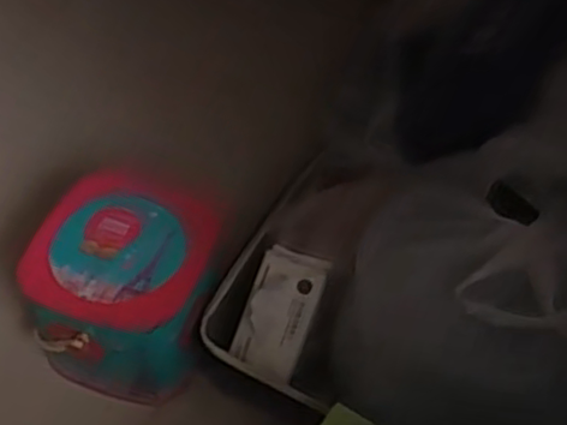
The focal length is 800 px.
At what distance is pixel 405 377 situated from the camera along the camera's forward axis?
3.336ft

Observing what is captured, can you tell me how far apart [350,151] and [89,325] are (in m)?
0.565

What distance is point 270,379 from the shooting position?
113.7 cm

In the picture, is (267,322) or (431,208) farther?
(267,322)

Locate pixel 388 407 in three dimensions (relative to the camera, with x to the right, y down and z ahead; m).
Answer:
(0.138, 0.257, 1.045)

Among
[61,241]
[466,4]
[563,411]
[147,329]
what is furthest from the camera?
[466,4]

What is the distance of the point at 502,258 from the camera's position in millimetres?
893

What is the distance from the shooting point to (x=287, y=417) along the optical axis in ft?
3.606

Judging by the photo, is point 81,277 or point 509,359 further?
point 81,277

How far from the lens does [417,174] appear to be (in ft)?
3.809

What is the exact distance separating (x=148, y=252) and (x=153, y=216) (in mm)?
57

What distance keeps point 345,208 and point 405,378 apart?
303 mm

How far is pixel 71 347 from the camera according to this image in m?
1.130

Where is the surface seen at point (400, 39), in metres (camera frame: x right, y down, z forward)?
(0.207, -0.306, 1.415)

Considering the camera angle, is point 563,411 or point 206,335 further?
point 206,335

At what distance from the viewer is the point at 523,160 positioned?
1.012m

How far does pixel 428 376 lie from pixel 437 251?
0.164m

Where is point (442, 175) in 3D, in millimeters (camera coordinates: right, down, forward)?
(220, -50, 1102)

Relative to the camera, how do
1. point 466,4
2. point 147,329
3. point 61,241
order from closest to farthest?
point 147,329 < point 61,241 < point 466,4

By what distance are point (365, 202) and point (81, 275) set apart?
16.90 inches

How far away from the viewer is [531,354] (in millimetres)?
927

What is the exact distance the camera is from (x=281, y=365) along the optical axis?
118.8cm

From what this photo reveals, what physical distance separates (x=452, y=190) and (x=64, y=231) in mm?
561
